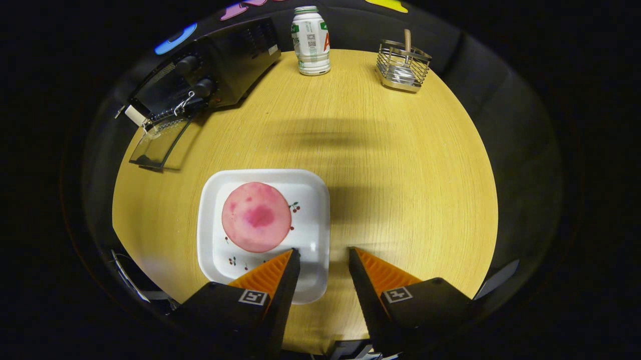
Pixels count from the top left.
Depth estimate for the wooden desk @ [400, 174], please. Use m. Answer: About 0.172 m
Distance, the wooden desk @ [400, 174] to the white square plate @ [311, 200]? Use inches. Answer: About 4.1 in
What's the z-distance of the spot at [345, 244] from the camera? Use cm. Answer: About 15.2 cm
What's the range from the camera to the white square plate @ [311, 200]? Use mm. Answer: About 169 mm
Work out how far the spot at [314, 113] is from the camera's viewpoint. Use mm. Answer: About 208 mm
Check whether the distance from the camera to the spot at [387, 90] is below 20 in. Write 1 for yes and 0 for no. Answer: 1
